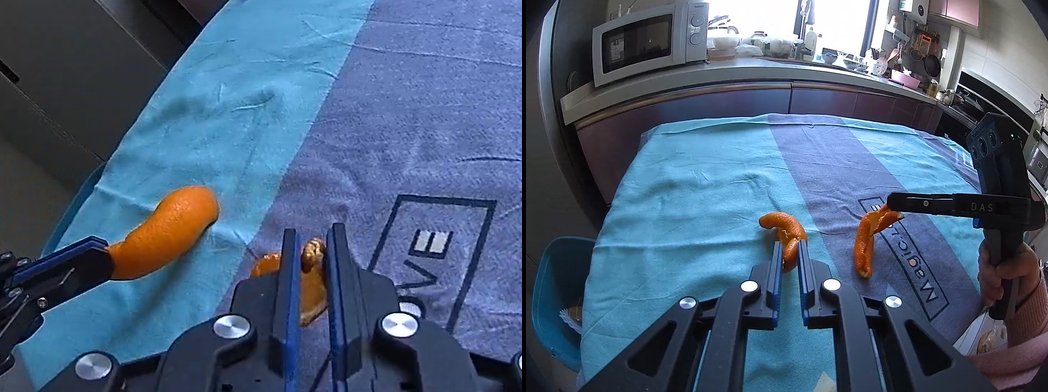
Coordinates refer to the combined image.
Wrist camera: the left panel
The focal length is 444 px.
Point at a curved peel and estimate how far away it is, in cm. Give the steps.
Position in the image: (165, 230)
Opposite edges: (147, 217), (181, 256)
Apparent span = √((181 − 147)² + (256 − 217)²) = 52 px
True span ≈ 2.5 cm
Distance from the camera = focal length × true span / apparent span = 444 × 2.5 / 52 = 21.3 cm
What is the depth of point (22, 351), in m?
0.263
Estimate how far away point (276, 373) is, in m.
0.070
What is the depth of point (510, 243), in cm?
12.6
